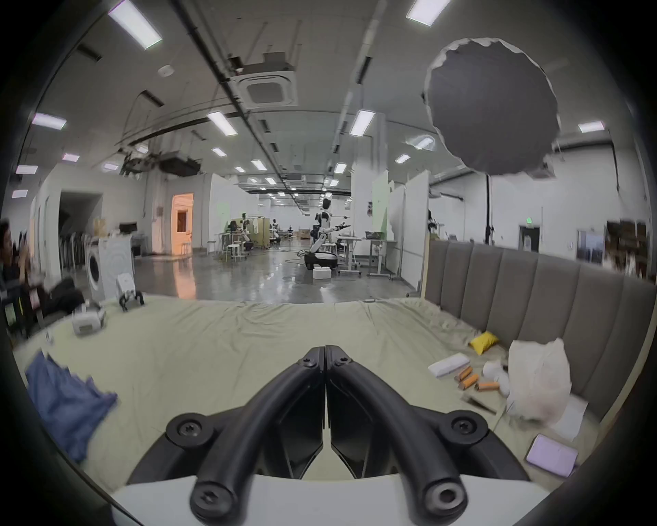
| depth of the point at 226,132 | 12.4 ft |
| farther object (the point at 411,228 | the point at 179,273) | the point at 179,273 |
| viewer distance to the point at 291,143 | 21.9 ft |
| the point at 203,238 distance from viewpoint | 19.5 ft |
| distance from the point at 411,228 to the point at 179,273 | 15.6 ft |
